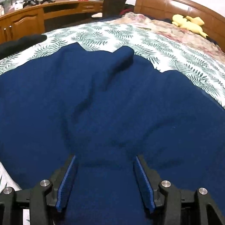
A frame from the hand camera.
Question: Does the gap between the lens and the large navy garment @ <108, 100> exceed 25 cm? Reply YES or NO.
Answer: NO

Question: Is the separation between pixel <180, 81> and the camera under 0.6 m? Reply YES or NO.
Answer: YES

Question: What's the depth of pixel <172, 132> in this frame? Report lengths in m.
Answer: 0.16 m

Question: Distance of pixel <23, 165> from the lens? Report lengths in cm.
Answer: 10 cm

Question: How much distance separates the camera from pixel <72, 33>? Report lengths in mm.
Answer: 566 mm

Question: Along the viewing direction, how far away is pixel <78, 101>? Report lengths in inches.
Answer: 7 in

